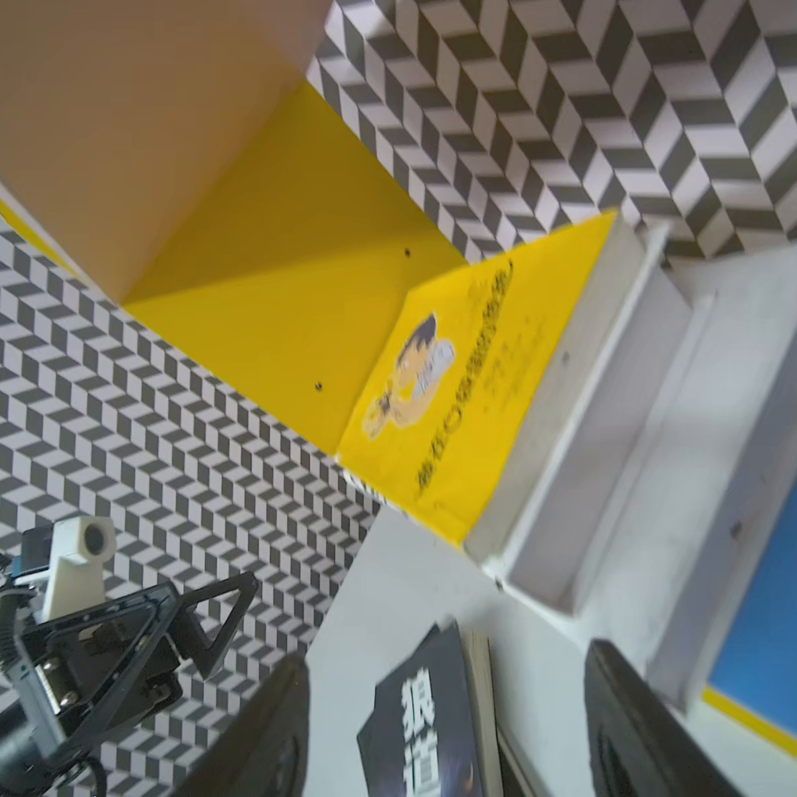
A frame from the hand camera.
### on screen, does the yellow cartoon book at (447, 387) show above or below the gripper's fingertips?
Above.

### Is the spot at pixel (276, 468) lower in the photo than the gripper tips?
No.

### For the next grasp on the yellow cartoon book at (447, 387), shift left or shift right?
Right.

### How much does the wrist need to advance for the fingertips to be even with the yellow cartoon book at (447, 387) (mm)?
153 millimetres.

